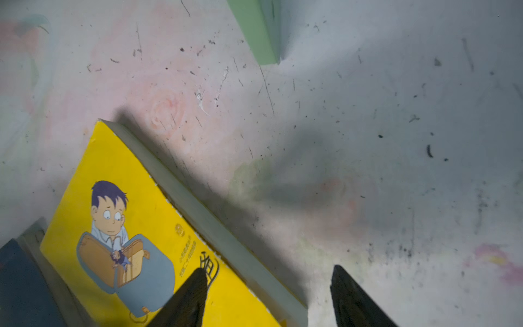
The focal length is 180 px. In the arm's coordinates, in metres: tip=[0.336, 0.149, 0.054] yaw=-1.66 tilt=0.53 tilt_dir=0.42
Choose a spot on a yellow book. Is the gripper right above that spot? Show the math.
Yellow book: at (124, 250)
Where the gripper would land: (278, 243)
Gap right in the picture: about -0.119 m
Gap up in the picture: about -0.009 m
Picture right, in the arm's axes = (cos(yaw), sin(yaw)) = (cos(-1.66), sin(-1.66)) = (-0.089, -0.996)
Picture up, in the arm's axes = (-sin(yaw), cos(yaw)) = (0.996, -0.089)
Move = gap right * picture right + gap up * picture up = -0.119 * (-0.089, -0.996) + (-0.009) * (0.996, -0.089) = (0.002, 0.119) m
Goal = tip + move = (0.336, 0.149) + (0.002, 0.119) = (0.338, 0.268) m
Distance to move = sqrt(0.002^2 + 0.119^2) = 0.119 m
Lined up (within 0.02 m)? 0.119 >= 0.02, so no
